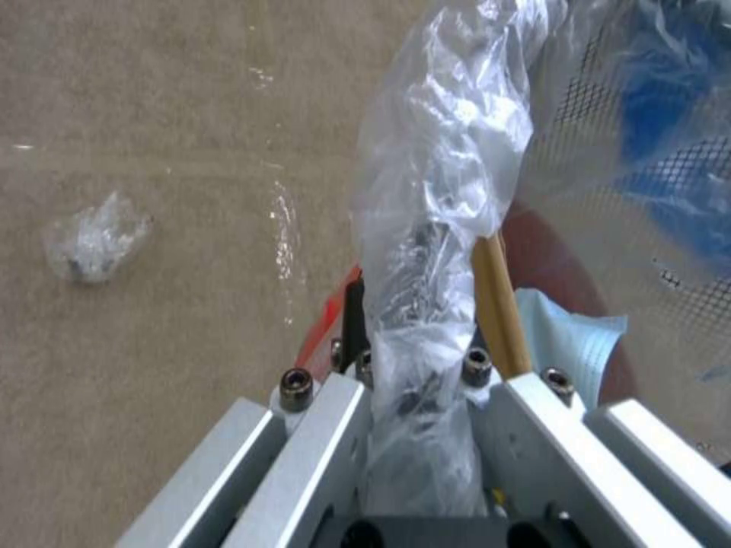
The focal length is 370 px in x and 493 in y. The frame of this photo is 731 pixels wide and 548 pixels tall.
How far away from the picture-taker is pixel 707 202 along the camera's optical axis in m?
0.190

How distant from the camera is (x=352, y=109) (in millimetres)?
724

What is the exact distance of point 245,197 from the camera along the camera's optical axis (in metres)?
0.558

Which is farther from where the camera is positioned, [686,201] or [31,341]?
[31,341]

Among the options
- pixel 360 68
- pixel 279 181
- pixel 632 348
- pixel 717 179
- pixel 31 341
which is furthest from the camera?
pixel 360 68

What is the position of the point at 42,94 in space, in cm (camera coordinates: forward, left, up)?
(49.4, 43.1, 18.0)

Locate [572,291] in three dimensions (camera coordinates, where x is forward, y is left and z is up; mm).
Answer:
(238, -134, -8)

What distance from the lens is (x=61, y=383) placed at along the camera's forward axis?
1.289 ft

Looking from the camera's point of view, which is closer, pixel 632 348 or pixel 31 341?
pixel 632 348

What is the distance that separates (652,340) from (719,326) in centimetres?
3.0

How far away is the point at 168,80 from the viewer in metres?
0.583

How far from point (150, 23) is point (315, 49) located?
0.292m

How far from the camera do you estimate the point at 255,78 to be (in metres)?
0.655

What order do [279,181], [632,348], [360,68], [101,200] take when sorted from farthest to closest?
1. [360,68]
2. [279,181]
3. [101,200]
4. [632,348]

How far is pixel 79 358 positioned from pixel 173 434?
120 mm

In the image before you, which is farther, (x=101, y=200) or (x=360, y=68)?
(x=360, y=68)

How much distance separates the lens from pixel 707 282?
0.199m

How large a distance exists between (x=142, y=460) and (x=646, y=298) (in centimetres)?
46.5

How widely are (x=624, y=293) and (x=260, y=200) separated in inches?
18.67

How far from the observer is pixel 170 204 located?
50.9 cm

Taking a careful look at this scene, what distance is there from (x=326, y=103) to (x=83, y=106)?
1.232 feet

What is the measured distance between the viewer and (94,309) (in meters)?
0.428

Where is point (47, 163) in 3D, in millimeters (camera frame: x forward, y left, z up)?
(465, 400, 105)
